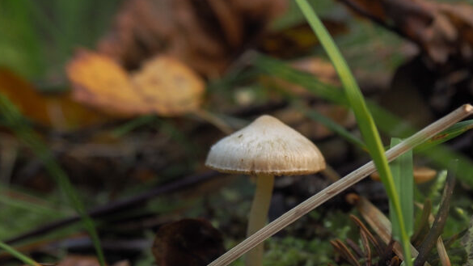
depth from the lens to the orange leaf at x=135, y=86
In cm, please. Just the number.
24.3
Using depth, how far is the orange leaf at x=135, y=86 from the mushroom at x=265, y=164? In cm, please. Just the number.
11.4
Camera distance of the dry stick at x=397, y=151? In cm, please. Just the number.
13.8
